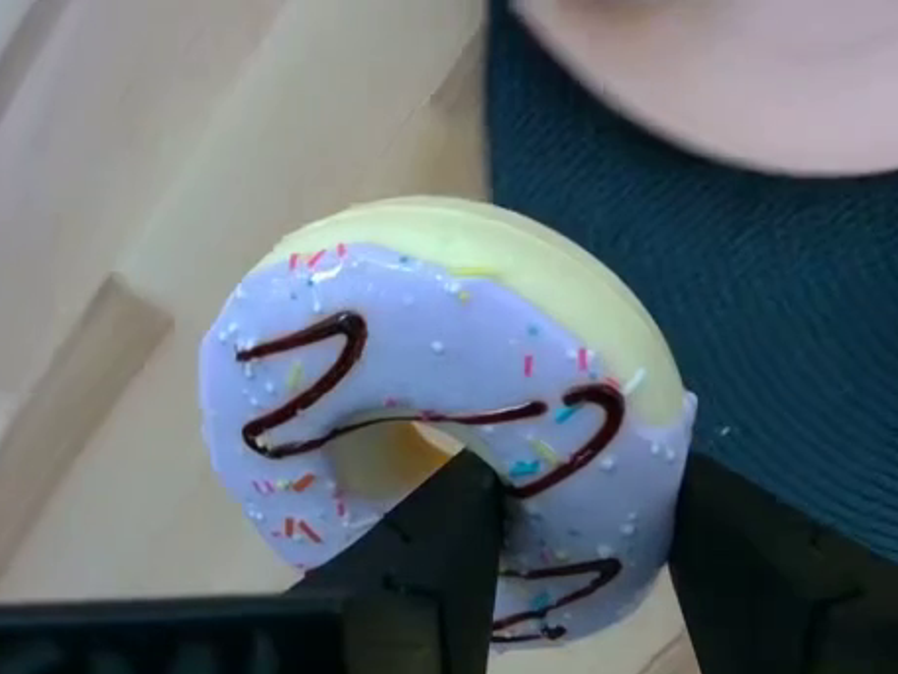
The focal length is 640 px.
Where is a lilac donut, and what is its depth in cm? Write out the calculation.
Location: (447, 425)
Edge pixels: (219, 313), (676, 500)
Size in the image = sqrt((676 - 219)**2 + (500 - 313)**2) = 494 px
Physical size ~ 7.0 cm
Distance = focal length * physical size / size in the image = 640 * 7.0 / 494 = 9.1 cm
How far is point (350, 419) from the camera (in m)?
0.090
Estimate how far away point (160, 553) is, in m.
0.209
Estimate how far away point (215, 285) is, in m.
0.187
